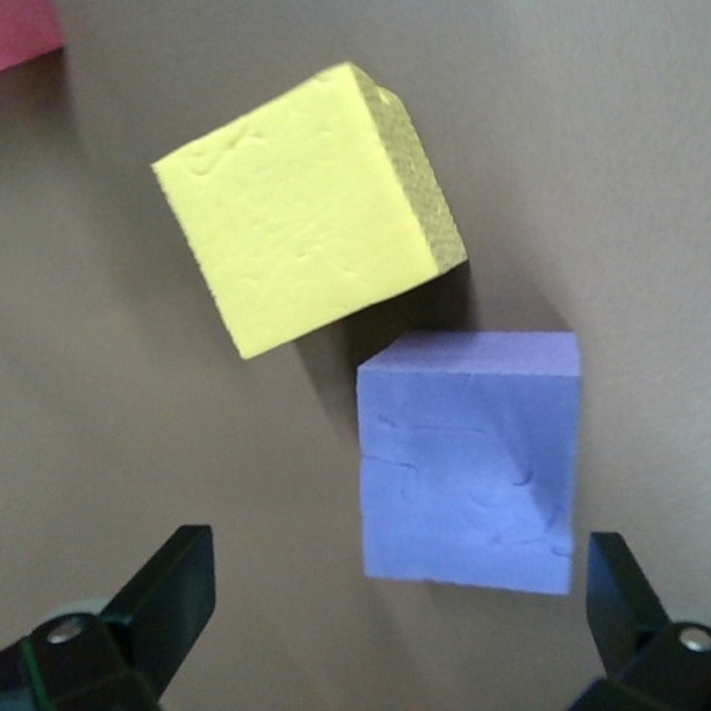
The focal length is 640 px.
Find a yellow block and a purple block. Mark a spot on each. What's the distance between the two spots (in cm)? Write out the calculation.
Yellow block: at (311, 209), depth ≈ 15.9 cm
Purple block: at (467, 414), depth ≈ 16.7 cm
Offset in the image plane ≈ 6.5 cm
Depth offset = 16.7 - 15.9 = 0.8 cm
Distance = sqrt(offset in the image plane^2 + depth offset^2) = sqrt(6.5^2 + 0.8^2) = 6.5 cm
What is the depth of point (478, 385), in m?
0.17
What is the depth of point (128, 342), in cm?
24.8
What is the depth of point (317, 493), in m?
0.24
